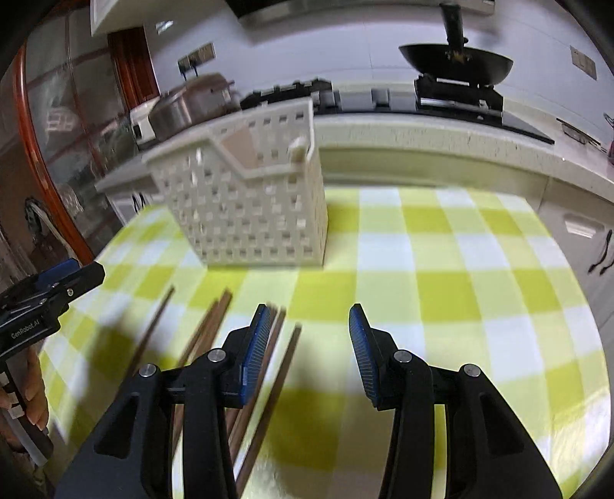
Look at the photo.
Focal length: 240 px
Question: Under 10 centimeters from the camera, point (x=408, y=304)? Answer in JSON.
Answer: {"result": false}

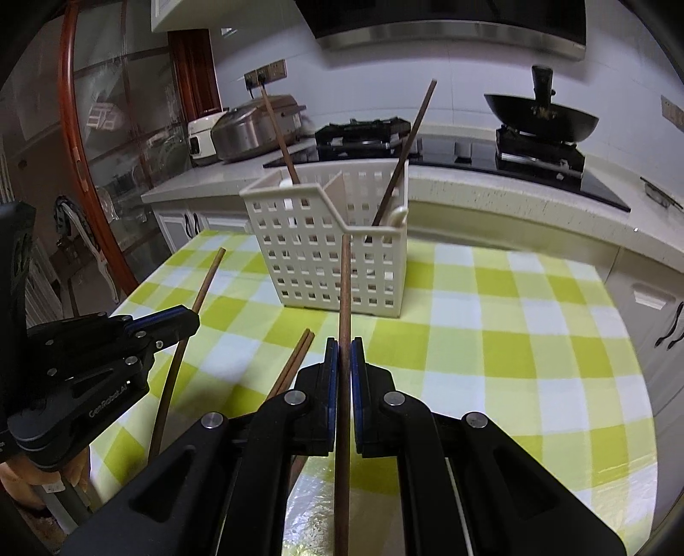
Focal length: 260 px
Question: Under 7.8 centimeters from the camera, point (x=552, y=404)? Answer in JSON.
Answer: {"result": false}

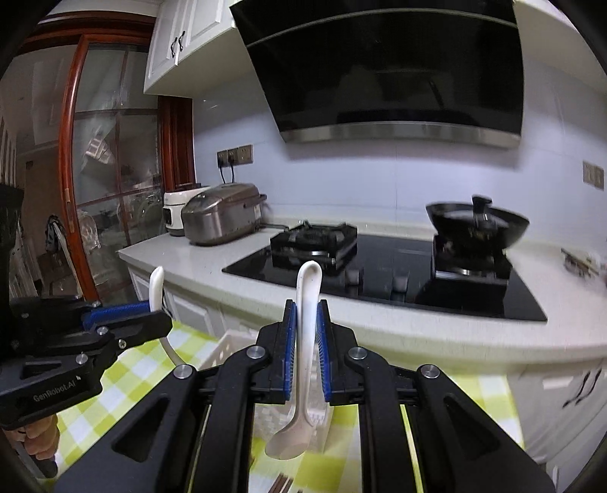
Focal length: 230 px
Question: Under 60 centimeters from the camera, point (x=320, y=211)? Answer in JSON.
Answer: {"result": false}

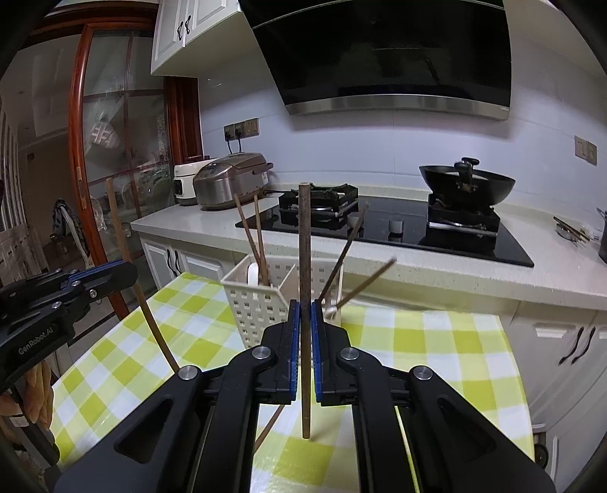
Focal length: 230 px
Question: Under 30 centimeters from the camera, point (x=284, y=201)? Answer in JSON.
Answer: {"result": false}

